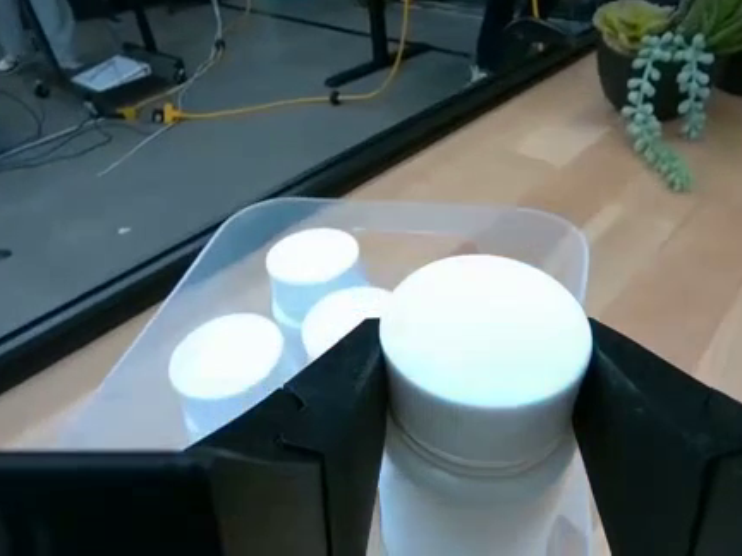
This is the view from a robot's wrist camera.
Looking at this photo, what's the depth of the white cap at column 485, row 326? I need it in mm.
95 millimetres, roughly.
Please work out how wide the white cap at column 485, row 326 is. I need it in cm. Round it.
The white cap at column 485, row 326: about 3 centimetres.
